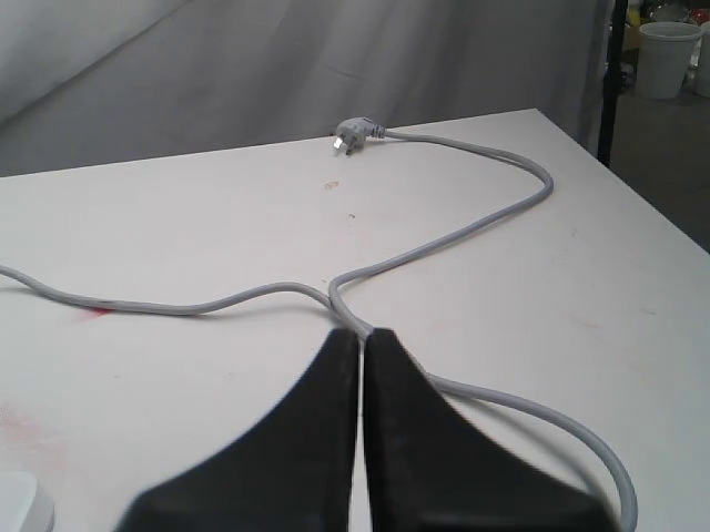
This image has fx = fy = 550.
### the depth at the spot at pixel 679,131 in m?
Approximately 2.35 metres.

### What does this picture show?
A dark gripper is held over a white table with a grey power cord lying across it.

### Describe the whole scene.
A grey cable with a plug on its end lies in a loose loop across a white tabletop that has a few reddish marks. Dark gripper fingers reach in from the bottom, and part of a white object shows in the lower left corner. Behind the table hangs a grey sheet, with pale buckets on the floor in the upper right.

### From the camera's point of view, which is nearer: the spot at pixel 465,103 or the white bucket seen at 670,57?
The spot at pixel 465,103.

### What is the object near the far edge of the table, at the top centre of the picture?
A grey power plug

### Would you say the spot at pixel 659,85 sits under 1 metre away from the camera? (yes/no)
No.

